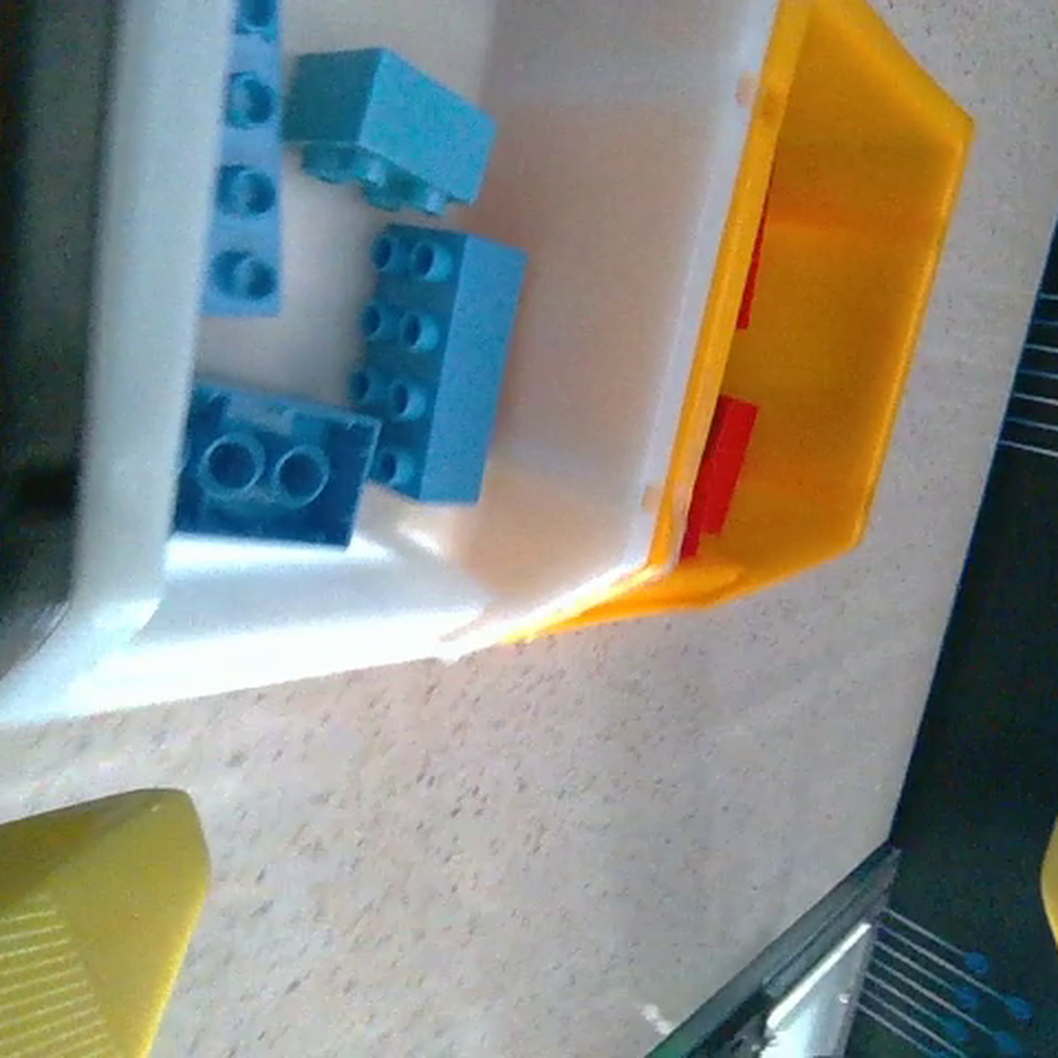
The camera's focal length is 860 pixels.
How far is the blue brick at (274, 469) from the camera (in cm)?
18.3
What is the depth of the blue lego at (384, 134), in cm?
16.8
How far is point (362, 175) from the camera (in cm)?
17.5
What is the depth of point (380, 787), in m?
0.268
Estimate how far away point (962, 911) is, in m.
0.722
